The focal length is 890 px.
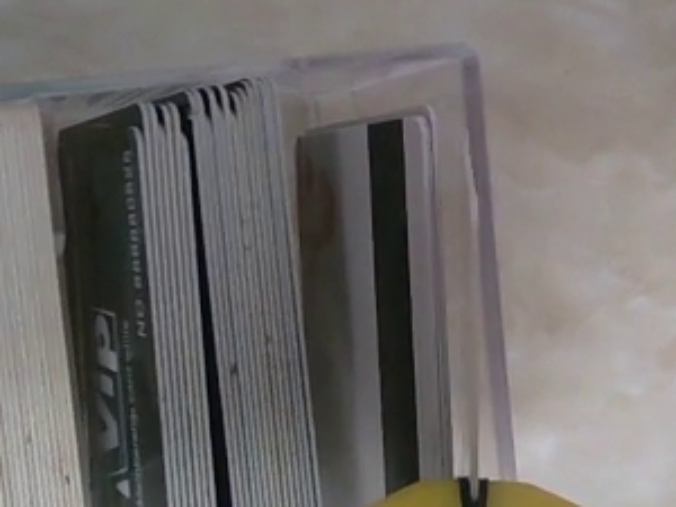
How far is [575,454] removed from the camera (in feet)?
0.684

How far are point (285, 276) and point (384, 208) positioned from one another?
0.018 metres

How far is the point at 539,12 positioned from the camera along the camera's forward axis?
200 mm

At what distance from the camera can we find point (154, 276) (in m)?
0.128

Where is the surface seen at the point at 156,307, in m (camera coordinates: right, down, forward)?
(-0.025, 0.007, 0.128)

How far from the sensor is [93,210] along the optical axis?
0.451 ft

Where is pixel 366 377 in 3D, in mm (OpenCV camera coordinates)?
(5, 19, 136)

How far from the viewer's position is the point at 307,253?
5.50 inches

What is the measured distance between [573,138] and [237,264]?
0.342 feet

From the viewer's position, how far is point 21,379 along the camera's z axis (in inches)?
5.57

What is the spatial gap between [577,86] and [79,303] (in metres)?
0.121

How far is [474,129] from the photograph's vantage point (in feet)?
0.658

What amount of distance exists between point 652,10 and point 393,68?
0.213 feet

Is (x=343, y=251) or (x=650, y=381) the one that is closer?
(x=343, y=251)

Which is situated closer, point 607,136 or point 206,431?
point 206,431

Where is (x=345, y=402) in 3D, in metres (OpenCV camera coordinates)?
(0.002, 0.022, 0.138)

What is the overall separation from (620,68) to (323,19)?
0.071m

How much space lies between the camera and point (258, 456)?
5.20 inches

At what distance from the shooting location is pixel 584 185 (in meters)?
0.204

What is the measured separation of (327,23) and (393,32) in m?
0.015
